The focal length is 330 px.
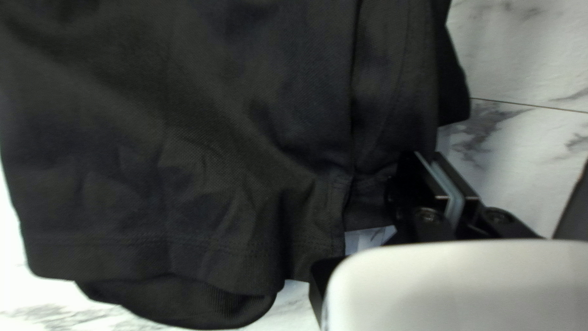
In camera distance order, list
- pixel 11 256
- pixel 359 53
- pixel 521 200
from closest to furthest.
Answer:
1. pixel 359 53
2. pixel 11 256
3. pixel 521 200

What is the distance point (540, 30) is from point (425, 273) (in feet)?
0.776

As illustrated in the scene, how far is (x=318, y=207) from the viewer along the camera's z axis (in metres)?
0.176

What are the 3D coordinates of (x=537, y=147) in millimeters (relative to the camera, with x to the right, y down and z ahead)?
(185, -14, 259)

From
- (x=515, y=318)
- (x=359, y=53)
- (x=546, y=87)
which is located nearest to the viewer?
(x=515, y=318)

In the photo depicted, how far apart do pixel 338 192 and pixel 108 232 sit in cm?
12.4

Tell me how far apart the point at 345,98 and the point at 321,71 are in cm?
1.7

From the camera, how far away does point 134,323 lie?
241 mm

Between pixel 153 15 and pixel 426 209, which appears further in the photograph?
pixel 153 15

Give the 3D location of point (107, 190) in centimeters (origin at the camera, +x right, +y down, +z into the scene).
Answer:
(-9.8, 1.3, 17.1)

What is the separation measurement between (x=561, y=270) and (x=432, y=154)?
0.263 ft

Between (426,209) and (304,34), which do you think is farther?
(304,34)

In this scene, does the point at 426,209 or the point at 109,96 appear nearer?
the point at 426,209

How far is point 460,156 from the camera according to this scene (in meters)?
0.250

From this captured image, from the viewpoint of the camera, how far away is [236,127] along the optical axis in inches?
6.65

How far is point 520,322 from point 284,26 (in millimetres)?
144

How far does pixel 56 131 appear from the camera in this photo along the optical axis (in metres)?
0.162

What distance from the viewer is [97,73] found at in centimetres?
16.1

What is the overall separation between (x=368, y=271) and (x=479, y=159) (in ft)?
0.714

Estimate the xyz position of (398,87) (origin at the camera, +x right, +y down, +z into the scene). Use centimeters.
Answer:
(4.7, -3.6, 15.4)

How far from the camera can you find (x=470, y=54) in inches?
8.90

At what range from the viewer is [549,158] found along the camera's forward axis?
26.5 centimetres

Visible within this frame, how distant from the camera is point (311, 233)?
0.178 metres
